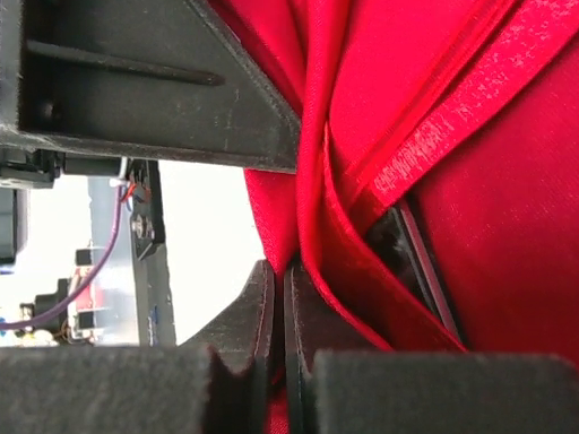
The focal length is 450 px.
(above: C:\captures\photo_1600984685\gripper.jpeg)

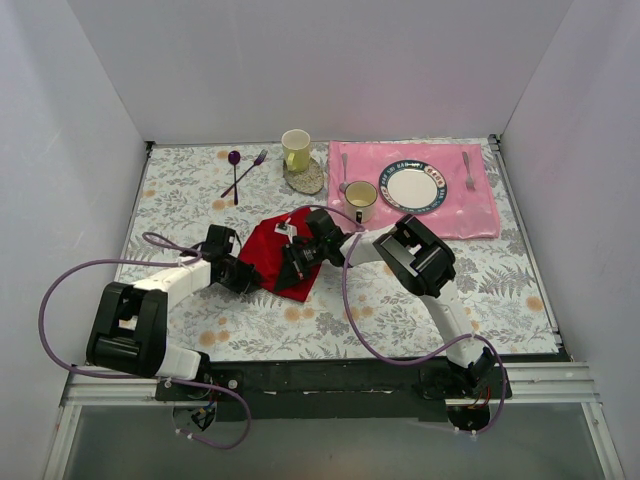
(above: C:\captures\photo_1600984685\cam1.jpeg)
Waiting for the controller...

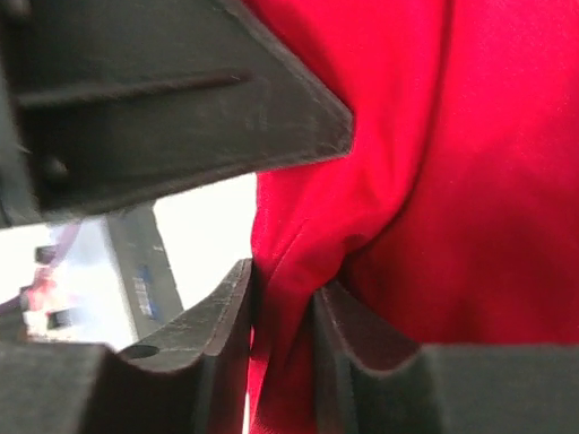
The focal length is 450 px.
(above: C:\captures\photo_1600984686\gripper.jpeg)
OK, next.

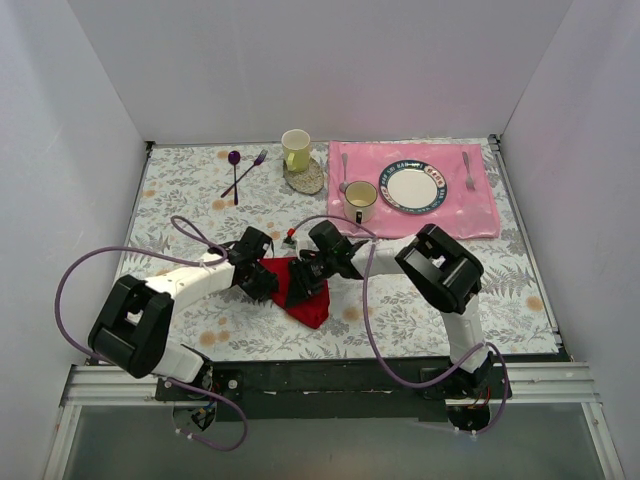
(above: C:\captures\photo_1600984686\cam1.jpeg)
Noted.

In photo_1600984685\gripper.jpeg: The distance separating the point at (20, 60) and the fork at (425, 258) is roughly 0.11 meters.
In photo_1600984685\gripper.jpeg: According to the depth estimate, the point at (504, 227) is 0.09 meters from the camera.
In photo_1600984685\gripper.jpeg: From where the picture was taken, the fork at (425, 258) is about 0.10 meters away.
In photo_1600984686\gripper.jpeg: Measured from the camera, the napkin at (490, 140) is 0.10 meters away.
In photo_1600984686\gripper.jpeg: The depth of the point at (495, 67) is 0.09 meters.
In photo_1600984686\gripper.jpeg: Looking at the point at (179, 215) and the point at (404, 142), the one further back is the point at (179, 215).
